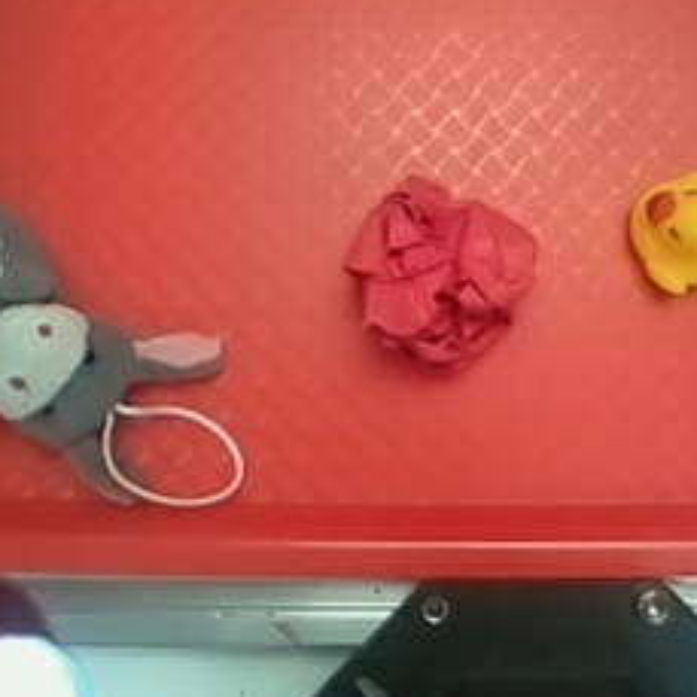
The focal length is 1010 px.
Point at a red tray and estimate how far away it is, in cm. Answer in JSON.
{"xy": [448, 528], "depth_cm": 29.2}
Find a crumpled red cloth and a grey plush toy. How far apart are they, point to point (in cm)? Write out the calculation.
Crumpled red cloth: at (436, 272), depth ~ 26.6 cm
Grey plush toy: at (19, 351), depth ~ 28.1 cm
Gap in the image plane ~ 12.0 cm
Depth gap = 28.1 - 26.6 = 1.5 cm
Total distance = sqrt(gap in the image plane**2 + depth gap**2) = sqrt(12.0**2 + 1.5**2) = 12.1 cm
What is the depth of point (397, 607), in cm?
28.4
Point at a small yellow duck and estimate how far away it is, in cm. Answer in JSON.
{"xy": [689, 235], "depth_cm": 29.0}
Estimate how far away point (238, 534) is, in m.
0.289
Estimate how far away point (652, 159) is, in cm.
30.9
